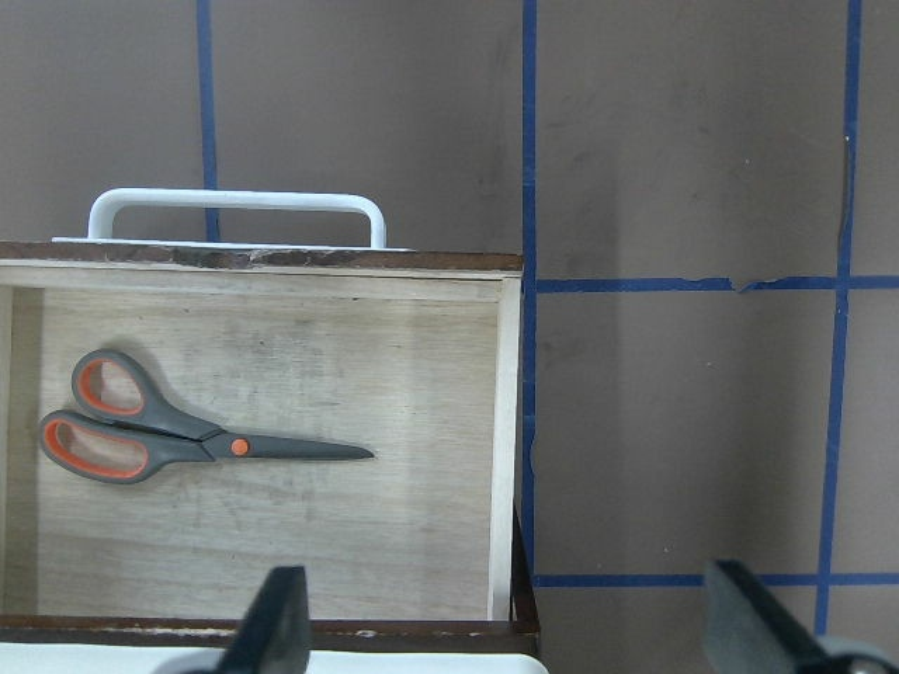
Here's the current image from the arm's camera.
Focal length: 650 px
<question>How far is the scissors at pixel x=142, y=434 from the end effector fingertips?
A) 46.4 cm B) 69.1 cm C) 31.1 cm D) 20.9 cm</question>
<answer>C</answer>
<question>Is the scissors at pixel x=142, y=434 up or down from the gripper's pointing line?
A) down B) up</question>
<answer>A</answer>
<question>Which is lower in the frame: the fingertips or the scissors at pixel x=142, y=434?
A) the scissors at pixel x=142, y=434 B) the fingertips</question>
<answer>B</answer>
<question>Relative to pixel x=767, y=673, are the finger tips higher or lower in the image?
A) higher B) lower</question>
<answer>A</answer>
